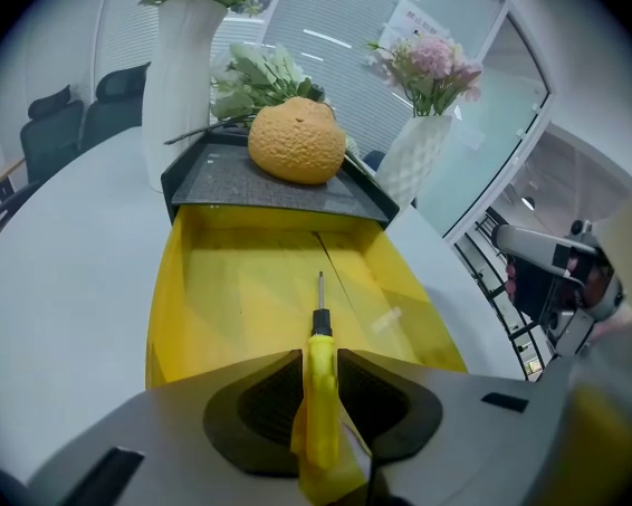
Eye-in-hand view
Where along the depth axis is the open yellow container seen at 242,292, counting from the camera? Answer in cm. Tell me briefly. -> Depth: 12.8 cm.
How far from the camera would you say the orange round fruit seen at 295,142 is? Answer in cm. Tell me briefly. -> The camera is 12.3 cm from the orange round fruit seen at 295,142.
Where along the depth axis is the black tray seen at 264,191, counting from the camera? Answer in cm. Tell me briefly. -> The camera is 13.2 cm from the black tray seen at 264,191.
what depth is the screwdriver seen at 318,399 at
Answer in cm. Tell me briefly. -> Maybe 8.3 cm.
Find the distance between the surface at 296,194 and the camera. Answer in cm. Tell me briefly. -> The surface at 296,194 sits about 14.4 cm away.
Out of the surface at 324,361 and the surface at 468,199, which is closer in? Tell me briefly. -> The surface at 324,361 is nearer the lens.
